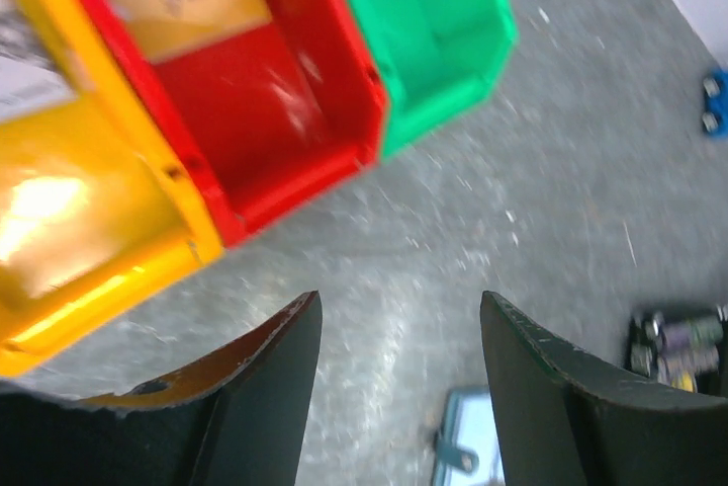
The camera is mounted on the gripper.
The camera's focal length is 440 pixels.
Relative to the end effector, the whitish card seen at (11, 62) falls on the left.
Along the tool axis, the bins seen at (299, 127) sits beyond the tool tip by 18.2 centimeters.
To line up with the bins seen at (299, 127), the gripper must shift left.
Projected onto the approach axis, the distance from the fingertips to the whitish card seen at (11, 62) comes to 12.6 centimeters.
